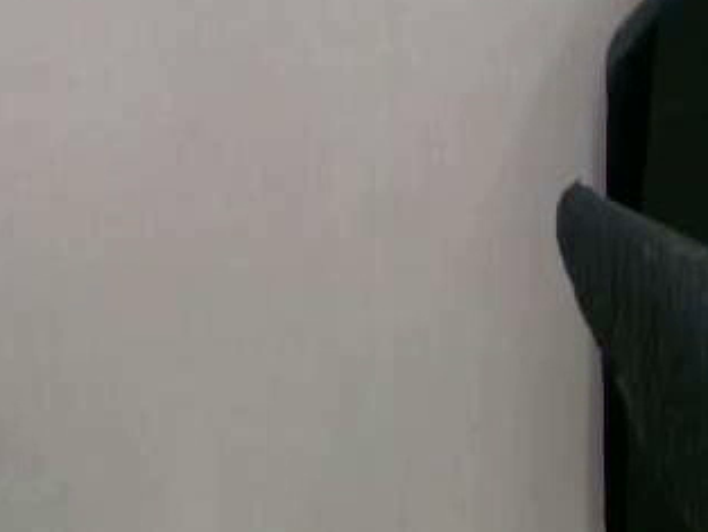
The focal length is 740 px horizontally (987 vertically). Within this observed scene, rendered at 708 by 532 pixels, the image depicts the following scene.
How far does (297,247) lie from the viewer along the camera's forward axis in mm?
461

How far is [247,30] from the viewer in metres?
0.43

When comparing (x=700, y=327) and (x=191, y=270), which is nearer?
(x=700, y=327)

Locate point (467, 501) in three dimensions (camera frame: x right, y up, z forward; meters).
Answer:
(0.069, -0.113, 0.505)

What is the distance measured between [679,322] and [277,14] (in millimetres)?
353

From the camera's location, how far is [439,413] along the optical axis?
49.0 cm

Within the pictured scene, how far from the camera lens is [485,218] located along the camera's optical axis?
46.0 centimetres

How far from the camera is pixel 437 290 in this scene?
470 mm

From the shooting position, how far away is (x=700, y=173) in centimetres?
42.0

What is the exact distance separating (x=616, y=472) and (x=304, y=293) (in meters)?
0.19

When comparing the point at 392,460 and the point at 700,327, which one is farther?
the point at 392,460

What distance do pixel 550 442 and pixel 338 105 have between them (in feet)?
0.68

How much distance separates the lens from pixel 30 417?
482mm

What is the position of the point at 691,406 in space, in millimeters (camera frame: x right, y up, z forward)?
(41, -13, 102)

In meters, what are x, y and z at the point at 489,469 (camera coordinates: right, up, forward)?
(0.082, -0.096, 0.500)

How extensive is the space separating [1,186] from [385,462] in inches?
11.17

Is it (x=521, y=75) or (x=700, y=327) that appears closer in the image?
(x=700, y=327)

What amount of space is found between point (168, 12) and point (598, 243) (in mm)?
353

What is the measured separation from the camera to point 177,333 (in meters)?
0.47

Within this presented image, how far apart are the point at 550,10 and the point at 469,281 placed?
126 millimetres

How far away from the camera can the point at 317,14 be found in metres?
0.43
